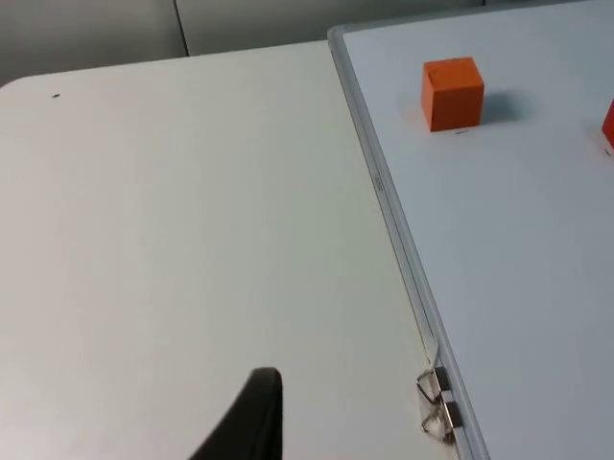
Edge to edge, the orange cube located at (453, 83) spans 6 cm.
The picture puts the whiteboard located at (506, 198) at a depth of 53 cm.
In the real scene, the orange cube located at (453, 83) and the whiteboard located at (506, 198) are separated by 12 cm, point to point.
